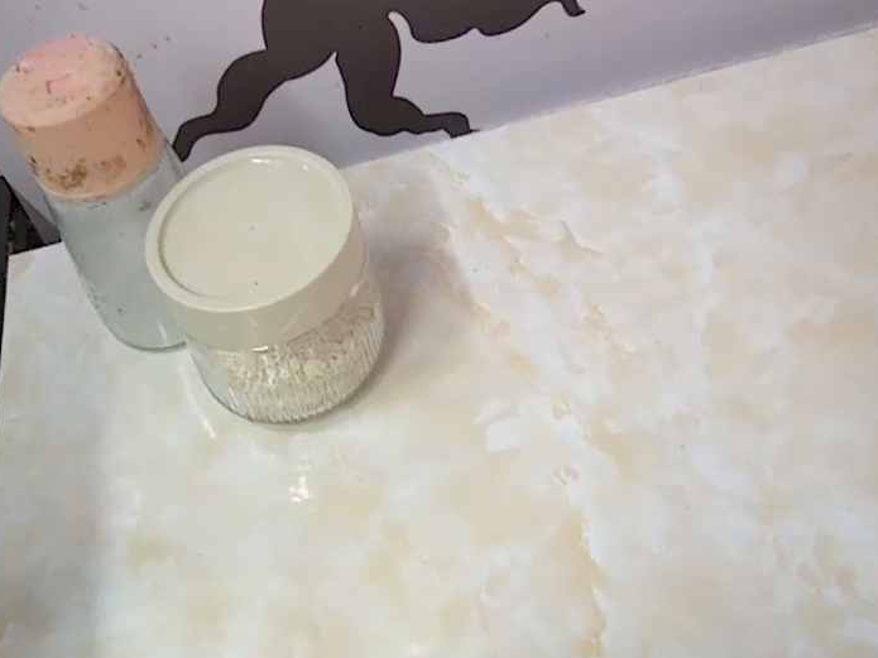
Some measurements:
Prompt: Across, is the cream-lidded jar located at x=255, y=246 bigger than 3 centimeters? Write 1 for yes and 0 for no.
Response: 1

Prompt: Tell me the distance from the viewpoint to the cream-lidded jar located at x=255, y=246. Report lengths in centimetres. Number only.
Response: 30.7

